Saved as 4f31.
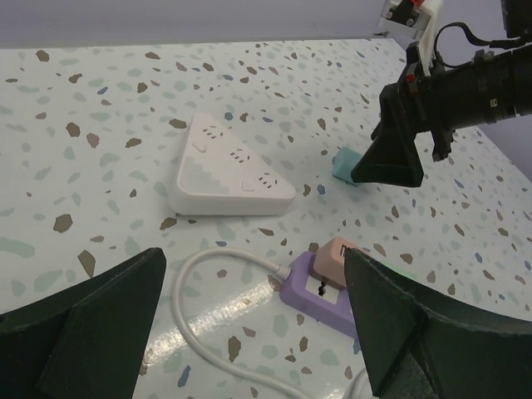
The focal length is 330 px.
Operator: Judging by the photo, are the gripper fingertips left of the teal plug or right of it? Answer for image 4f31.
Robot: left
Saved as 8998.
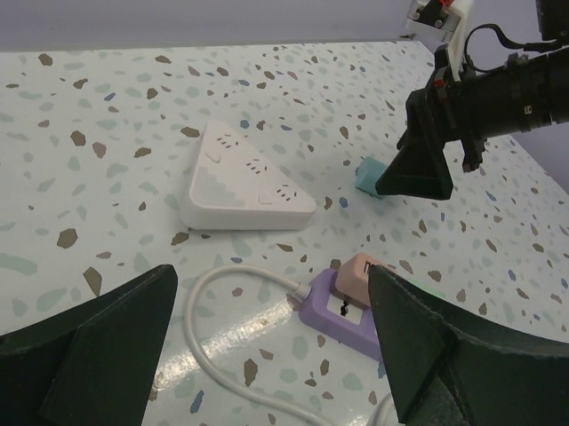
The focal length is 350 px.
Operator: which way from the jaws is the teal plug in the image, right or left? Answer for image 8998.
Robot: right
